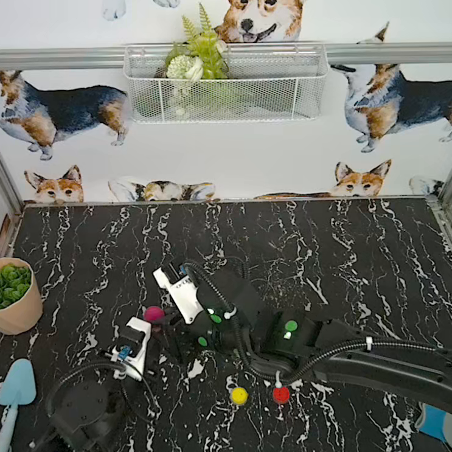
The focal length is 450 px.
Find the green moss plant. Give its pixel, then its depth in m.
(6, 284), 0.927 m
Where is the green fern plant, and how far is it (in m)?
(201, 55), 0.840 m
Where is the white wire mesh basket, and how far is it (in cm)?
(286, 80), 86.3 cm
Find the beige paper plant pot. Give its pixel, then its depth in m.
(13, 318), 0.905 m
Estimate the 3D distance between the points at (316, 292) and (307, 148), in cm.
37.4
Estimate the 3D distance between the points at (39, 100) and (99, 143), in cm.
16.7
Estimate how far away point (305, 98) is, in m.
0.976
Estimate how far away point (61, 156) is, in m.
1.158
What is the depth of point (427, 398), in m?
0.478
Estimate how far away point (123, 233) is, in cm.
118.4
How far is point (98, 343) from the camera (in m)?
0.975
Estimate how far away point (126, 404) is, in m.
0.635
